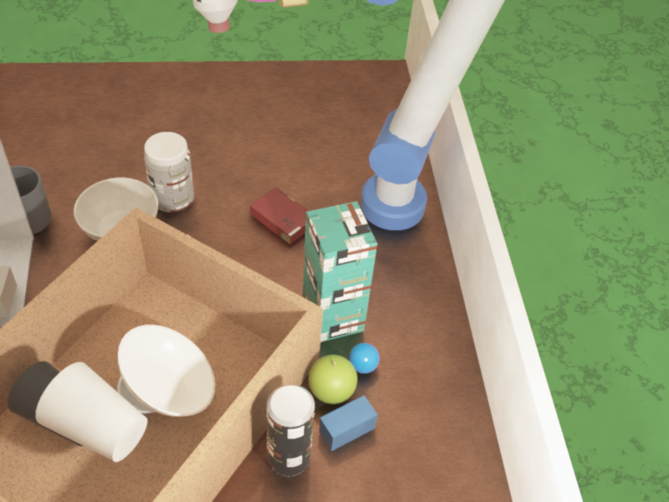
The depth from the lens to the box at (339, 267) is 100.2 centimetres.
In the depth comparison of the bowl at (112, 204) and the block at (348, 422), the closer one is the block.
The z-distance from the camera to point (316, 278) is 104.3 centimetres.
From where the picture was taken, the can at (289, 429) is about 89.5 centimetres away.
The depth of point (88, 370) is 92.0 centimetres.
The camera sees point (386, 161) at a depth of 116.5 centimetres.
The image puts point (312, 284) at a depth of 107.4 centimetres.
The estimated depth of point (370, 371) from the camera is 107.5 centimetres.
